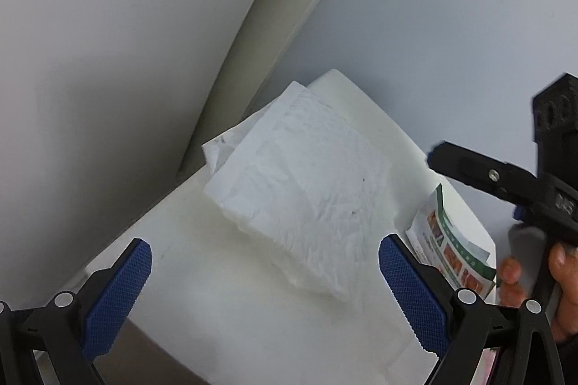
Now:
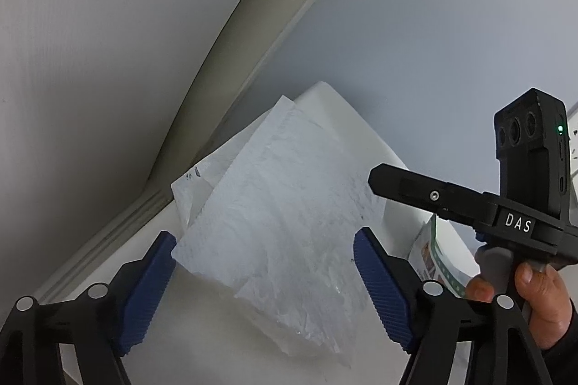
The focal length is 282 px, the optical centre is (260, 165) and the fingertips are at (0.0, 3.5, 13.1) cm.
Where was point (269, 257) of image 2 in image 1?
[281, 204]
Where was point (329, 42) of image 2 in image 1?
[339, 33]
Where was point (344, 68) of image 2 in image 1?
[354, 56]
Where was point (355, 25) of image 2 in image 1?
[360, 16]
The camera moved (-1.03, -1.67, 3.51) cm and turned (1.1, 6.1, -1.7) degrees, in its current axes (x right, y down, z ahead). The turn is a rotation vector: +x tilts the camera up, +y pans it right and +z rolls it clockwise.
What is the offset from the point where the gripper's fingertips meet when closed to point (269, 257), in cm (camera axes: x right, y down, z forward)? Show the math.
In image 1: (281, 204)
Lens distortion: too large to triangulate
Depth ≈ 12.4 cm
Right of the camera ≈ 0.4 cm
Down from the camera ≈ 4.2 cm
From the fingertips = (right, down, depth) − fingertips = (0.4, 4.2, 12.4) − (0.0, 3.5, 13.1) = (0.4, 0.7, -0.7) cm
If I closed now, would that point be between the fingertips? yes
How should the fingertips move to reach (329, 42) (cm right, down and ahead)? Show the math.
In image 1: (339, 33)
Lens distortion: too large to triangulate
Depth ≈ 29.2 cm
Right of the camera ≈ 7.9 cm
Down from the camera ≈ -14.0 cm
From the fingertips = (right, down, depth) − fingertips = (7.9, -14.0, 29.2) − (0.0, 3.5, 13.1) = (7.9, -17.5, 16.1) cm
If I closed now, would that point be between the fingertips? no
